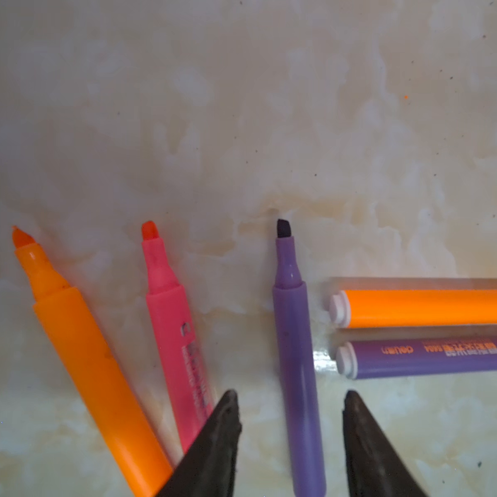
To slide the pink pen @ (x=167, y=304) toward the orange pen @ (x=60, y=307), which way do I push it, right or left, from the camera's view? left
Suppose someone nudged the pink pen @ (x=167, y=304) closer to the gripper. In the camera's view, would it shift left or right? right
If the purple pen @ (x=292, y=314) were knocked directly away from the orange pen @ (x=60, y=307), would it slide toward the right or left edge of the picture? right
